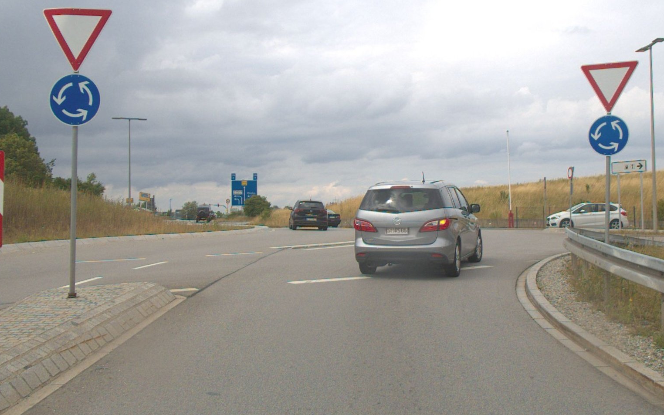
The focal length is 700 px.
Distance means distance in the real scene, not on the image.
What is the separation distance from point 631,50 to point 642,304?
439 centimetres

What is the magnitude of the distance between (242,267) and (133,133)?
564 cm

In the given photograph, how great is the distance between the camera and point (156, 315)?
8278 mm

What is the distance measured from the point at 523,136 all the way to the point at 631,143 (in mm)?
1704

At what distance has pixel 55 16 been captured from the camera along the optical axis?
8203 millimetres

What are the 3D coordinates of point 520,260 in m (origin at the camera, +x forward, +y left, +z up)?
(14.66, -3.90, -1.05)

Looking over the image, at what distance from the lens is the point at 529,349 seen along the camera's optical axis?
6.71m

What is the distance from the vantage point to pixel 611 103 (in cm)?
1061

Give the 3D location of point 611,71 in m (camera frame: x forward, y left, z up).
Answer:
(10.63, -4.24, 1.96)

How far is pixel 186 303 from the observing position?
9085 mm

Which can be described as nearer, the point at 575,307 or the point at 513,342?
the point at 513,342

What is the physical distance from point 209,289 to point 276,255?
6.26 m

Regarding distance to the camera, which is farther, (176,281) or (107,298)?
(176,281)

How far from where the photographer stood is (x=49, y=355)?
5787 mm

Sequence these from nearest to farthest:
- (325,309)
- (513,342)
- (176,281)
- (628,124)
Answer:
(513,342), (325,309), (628,124), (176,281)

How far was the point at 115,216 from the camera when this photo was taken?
31.5 metres

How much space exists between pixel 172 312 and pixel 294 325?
163cm

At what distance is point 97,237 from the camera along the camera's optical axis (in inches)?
916

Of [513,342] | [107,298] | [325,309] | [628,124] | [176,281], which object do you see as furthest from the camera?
[176,281]

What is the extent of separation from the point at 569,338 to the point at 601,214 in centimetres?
3400

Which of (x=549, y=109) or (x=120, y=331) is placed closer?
(x=120, y=331)

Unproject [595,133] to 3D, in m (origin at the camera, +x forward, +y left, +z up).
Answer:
(10.72, -4.01, 1.08)

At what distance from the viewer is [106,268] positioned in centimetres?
1388
